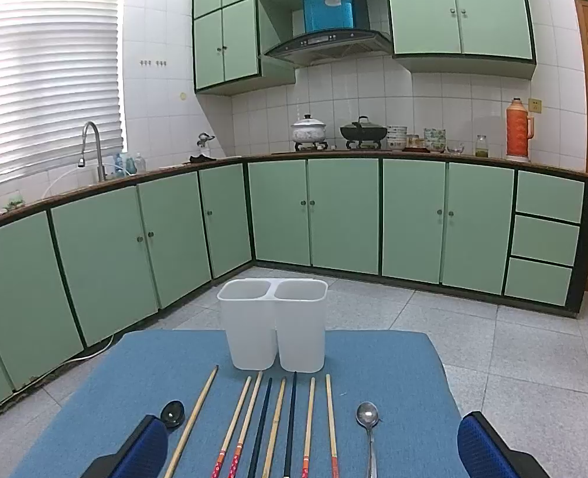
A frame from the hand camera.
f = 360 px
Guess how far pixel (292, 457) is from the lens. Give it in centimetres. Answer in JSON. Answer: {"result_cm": 34.5}
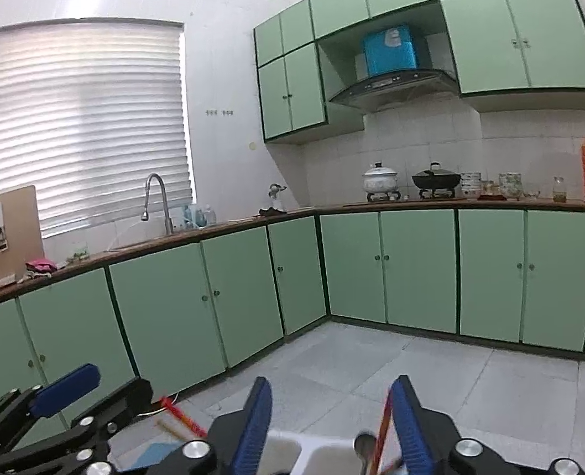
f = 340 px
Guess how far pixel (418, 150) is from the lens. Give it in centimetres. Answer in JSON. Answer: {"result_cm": 223.4}
